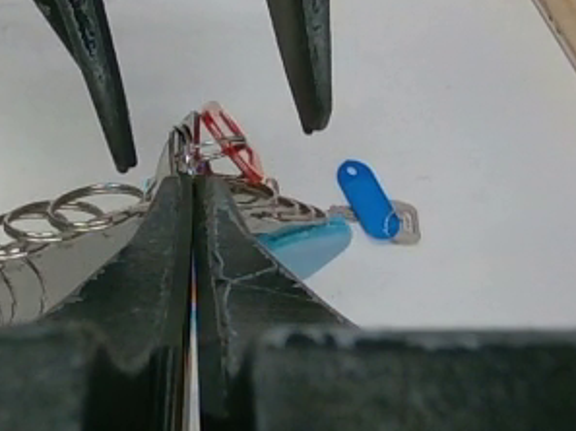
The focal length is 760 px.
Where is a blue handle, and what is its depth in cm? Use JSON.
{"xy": [375, 212], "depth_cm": 40.3}
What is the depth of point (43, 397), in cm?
3.3
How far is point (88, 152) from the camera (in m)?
0.386
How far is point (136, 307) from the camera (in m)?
0.083
